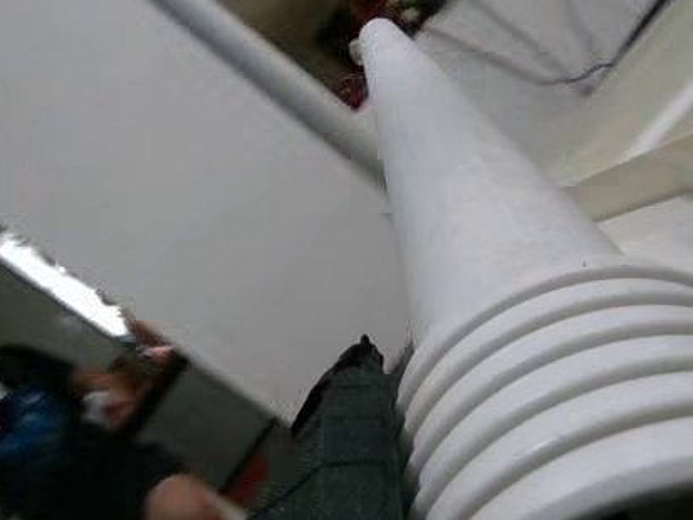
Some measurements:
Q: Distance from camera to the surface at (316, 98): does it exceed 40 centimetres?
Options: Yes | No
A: Yes
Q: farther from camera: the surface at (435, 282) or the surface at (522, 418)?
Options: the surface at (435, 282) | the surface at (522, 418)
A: the surface at (435, 282)
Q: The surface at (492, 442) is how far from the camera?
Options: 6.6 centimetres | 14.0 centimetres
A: 6.6 centimetres
